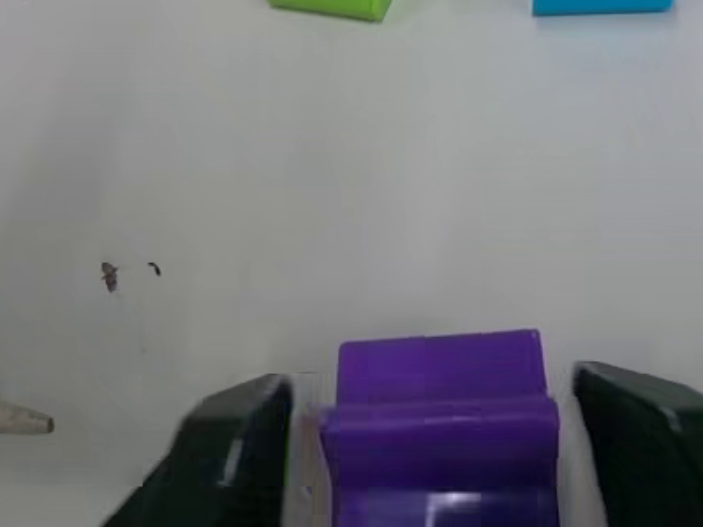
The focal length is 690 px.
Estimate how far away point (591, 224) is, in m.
0.124
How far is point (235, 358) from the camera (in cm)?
12.2
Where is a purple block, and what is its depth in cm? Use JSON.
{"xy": [441, 450], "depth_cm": 9.1}
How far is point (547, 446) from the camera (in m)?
0.091
